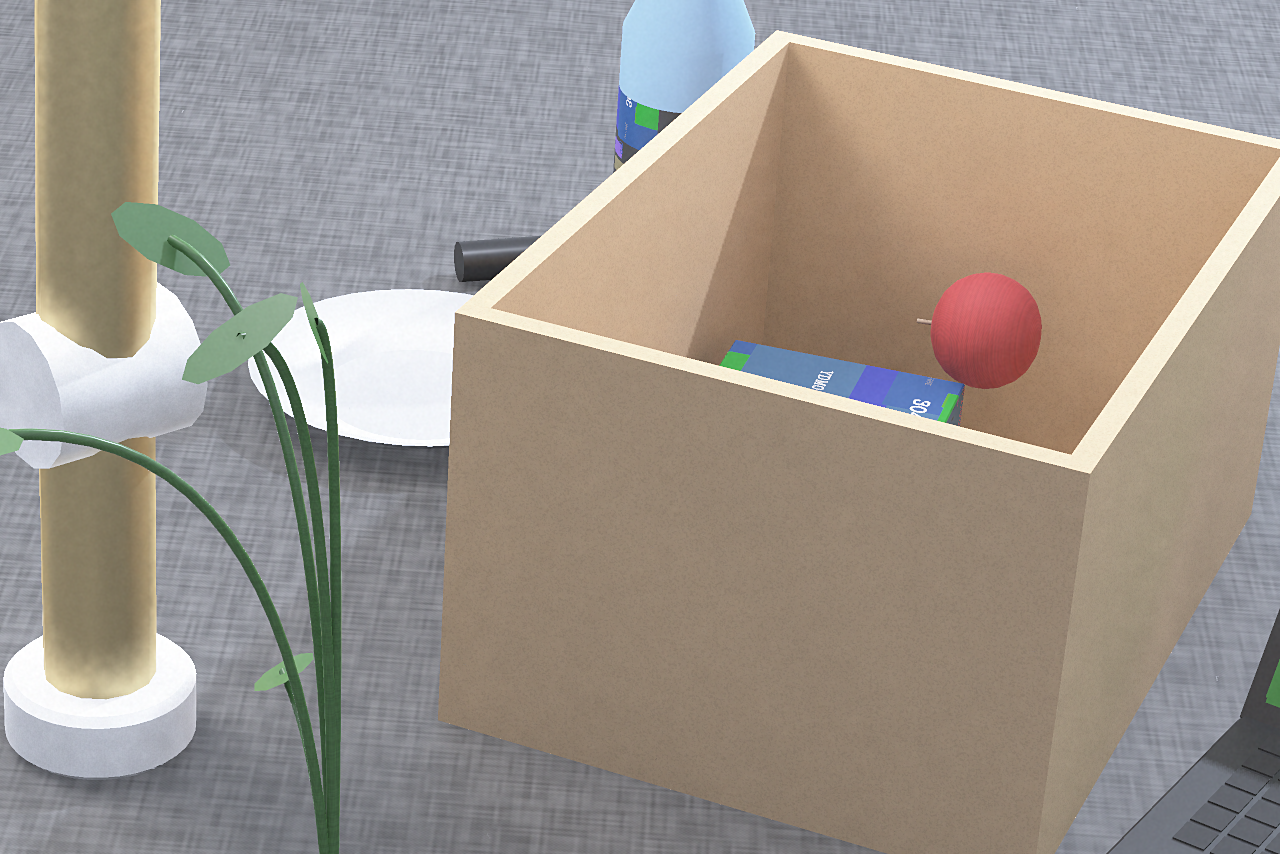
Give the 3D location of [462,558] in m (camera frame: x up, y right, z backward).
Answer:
(-0.062, -0.083, -1.614)

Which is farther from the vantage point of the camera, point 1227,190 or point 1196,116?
point 1196,116

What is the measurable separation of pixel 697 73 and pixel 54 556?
1.789 ft

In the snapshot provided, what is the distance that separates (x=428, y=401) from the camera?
1.939m

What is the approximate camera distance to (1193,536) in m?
1.737

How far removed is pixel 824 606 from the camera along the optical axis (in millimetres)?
1543

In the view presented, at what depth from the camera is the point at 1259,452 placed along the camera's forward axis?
73.51 inches

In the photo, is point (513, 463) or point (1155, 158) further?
point (1155, 158)

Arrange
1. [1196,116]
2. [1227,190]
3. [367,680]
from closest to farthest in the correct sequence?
1. [367,680]
2. [1227,190]
3. [1196,116]

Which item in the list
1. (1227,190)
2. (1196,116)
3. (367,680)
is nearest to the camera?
(367,680)

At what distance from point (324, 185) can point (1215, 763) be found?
0.791m

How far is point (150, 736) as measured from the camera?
1594 millimetres

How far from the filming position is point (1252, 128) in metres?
2.375

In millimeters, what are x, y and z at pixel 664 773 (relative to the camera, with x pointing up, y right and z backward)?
(-163, 12, -1619)

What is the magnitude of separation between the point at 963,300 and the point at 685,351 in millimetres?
150

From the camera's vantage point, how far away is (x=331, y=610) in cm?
124.8

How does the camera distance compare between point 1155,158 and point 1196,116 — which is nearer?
point 1155,158

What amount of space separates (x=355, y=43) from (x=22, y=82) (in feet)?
0.785

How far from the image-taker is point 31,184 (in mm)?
2170

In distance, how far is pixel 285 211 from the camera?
2158 mm

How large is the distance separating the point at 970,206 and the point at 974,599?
410 mm

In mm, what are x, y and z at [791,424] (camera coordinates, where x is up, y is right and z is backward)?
(1, 66, -1510)

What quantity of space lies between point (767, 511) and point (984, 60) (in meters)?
0.985
